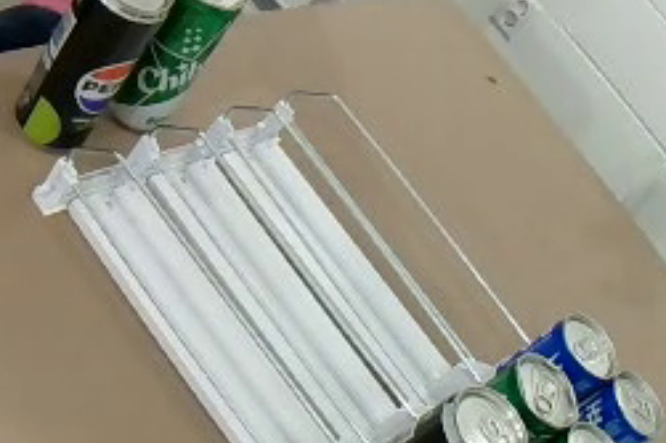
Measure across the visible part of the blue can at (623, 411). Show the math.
Real span: about 4.9 cm
Edge pixels: (600, 387), (650, 438)
Span in the image = sqrt((650 - 600)^2 + (438 - 387)^2) = 71 px
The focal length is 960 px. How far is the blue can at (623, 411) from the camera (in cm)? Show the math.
Depth = focal length * real span / span in the image = 960 * 4.9 / 71 = 66.3 cm
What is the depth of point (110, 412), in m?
0.54
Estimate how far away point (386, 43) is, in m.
0.98
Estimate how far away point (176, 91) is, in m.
0.66
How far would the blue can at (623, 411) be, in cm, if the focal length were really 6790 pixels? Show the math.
Depth = focal length * real span / span in the image = 6790 * 4.9 / 71 = 468.6 cm
